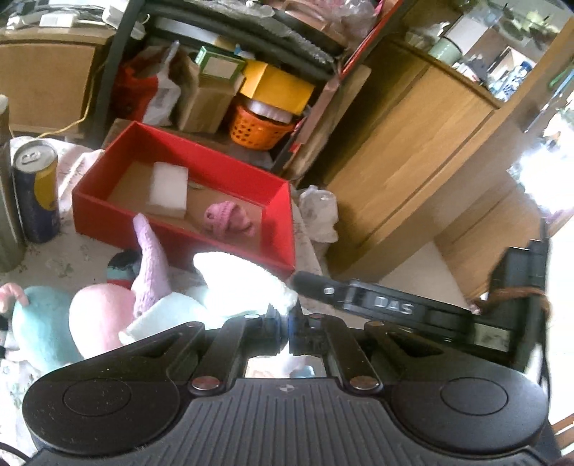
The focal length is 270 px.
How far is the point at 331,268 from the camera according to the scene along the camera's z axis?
3.018ft

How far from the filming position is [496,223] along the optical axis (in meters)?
1.392

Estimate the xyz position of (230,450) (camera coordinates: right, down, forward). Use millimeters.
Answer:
(-11, 39, 38)

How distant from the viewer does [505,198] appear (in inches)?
53.02

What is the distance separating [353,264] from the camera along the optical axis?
0.845m

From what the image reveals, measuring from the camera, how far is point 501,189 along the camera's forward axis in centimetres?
136.8

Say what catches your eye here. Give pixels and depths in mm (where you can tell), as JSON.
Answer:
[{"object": "fluffy white cloth", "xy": [237, 283]}, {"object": "black shelf rack", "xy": [110, 75], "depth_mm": 427}, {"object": "wooden cabinet", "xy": [413, 151], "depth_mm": 694}, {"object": "red box", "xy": [93, 201], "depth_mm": 232}, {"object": "lilac knitted sock", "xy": [149, 258], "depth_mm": 207}, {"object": "white sponge", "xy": [169, 188], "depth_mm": 363}]

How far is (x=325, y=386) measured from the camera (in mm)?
59

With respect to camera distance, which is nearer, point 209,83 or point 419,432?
point 419,432

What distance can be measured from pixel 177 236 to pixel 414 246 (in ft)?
2.688

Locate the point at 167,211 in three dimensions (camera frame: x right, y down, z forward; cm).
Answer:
(-16.6, -4.3, 35.0)

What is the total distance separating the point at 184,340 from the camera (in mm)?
78

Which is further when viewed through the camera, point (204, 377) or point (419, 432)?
point (204, 377)

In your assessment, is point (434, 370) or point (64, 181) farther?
point (64, 181)

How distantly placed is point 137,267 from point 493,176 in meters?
0.921

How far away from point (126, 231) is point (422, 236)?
84.3cm

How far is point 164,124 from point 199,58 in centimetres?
22.3

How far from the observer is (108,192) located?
316mm
